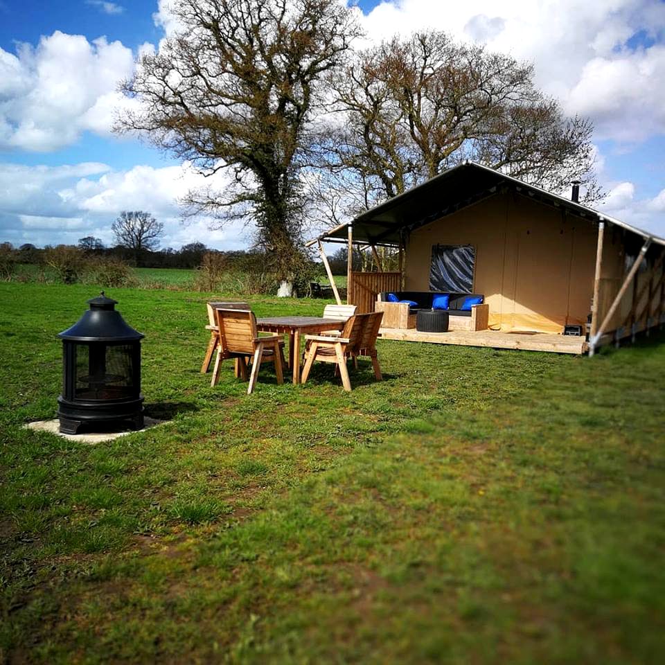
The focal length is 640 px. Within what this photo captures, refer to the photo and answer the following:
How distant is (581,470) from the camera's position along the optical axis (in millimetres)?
1430

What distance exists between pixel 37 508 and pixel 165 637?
2.00 metres

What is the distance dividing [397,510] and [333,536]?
0.97m

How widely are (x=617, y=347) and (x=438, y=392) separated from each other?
5.46 meters

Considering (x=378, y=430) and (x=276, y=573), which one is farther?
(x=378, y=430)

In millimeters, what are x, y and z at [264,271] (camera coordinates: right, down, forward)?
(-2986, -2683, 28000)

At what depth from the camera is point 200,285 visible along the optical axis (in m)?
28.1

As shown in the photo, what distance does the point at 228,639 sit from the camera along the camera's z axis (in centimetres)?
263

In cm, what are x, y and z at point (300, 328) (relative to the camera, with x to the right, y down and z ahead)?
(-43, -5, 845)

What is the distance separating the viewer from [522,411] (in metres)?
1.88

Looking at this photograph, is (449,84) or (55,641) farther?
(449,84)

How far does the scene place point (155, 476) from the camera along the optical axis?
482cm

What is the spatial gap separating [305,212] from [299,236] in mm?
1059

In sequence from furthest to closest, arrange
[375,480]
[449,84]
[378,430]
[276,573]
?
1. [449,84]
2. [378,430]
3. [276,573]
4. [375,480]

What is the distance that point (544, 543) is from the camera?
1231mm

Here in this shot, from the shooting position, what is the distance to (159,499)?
4438 millimetres

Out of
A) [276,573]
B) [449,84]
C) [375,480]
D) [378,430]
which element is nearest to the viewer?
[375,480]

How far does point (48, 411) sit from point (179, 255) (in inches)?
1448

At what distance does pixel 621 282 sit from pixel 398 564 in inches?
198

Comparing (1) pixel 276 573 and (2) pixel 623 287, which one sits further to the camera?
(2) pixel 623 287

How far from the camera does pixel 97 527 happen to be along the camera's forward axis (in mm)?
4012

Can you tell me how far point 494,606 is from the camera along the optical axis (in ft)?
3.76

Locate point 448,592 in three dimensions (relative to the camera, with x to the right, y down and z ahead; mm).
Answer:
(225, 505, 1242)
